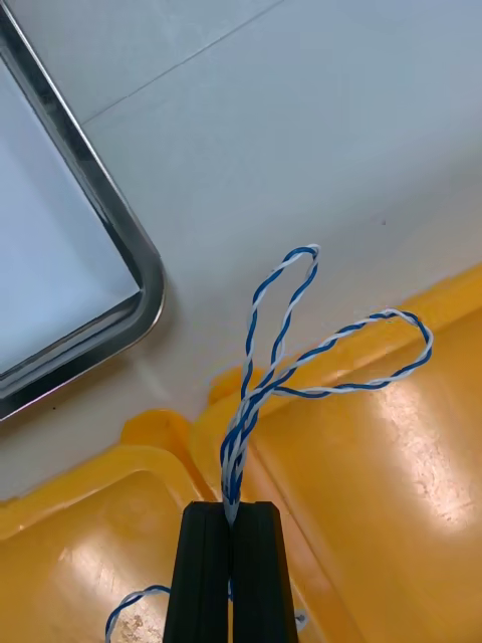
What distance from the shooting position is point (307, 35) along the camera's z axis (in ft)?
0.748

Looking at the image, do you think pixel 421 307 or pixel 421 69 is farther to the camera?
pixel 421 69

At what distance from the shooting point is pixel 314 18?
0.226 metres

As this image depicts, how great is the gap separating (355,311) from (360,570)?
0.639ft

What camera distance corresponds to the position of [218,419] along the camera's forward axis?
199mm

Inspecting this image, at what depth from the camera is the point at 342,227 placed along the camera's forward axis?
24.9cm

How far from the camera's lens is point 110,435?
0.891ft

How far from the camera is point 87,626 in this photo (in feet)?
0.974

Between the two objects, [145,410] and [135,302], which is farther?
[145,410]

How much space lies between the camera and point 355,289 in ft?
0.842

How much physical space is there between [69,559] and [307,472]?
0.185m

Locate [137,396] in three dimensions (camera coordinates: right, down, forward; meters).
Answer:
(-0.064, 0.051, 0.267)

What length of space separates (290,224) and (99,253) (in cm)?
12.1

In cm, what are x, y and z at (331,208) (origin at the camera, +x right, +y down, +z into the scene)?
(6.2, -7.0, 24.7)

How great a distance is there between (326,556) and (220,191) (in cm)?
26.8

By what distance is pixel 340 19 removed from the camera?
0.226 m

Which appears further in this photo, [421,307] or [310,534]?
[310,534]

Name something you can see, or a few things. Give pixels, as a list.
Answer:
- twisted blue-and-white cable [310,355]
